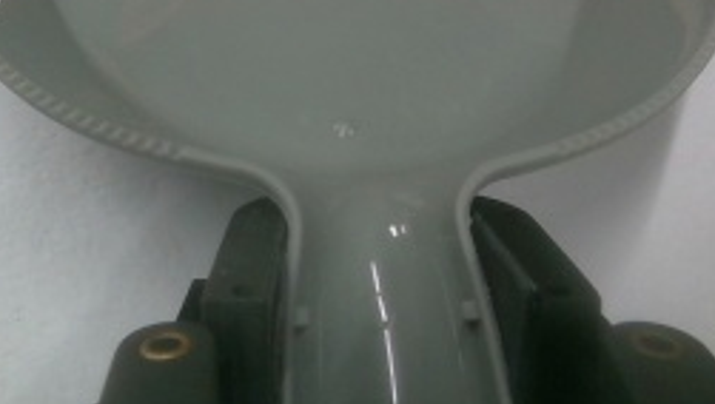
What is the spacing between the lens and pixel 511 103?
0.446 ft

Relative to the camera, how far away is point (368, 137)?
0.13 m

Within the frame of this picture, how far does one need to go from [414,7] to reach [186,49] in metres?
0.06

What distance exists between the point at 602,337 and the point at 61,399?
0.10 metres

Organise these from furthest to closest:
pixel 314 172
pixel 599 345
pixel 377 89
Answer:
pixel 377 89
pixel 314 172
pixel 599 345

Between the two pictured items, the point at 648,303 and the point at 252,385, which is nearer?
the point at 252,385

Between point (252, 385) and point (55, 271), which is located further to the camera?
point (55, 271)

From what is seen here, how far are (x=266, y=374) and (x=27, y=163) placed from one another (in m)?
0.10

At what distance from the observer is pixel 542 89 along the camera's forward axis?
0.14 m

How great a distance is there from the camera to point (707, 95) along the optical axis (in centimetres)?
16.8

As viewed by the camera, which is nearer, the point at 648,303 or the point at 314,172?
the point at 314,172

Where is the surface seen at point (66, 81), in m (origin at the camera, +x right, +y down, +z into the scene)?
(-0.056, -0.023, 0.115)

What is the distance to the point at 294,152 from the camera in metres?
0.12

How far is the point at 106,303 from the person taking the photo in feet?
0.42

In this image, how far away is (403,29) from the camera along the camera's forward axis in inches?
5.95

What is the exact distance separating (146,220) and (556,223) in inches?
3.69

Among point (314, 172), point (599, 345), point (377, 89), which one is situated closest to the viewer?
point (599, 345)

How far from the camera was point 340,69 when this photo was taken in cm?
14.1

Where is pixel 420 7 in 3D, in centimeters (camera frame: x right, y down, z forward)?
(1.5, -4.9, 15.7)

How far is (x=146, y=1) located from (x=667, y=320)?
14.2 centimetres

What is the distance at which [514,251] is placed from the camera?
8.3 cm

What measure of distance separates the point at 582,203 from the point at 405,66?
0.05 metres

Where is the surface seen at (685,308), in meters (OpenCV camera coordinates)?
(0.072, 0.024, 0.140)
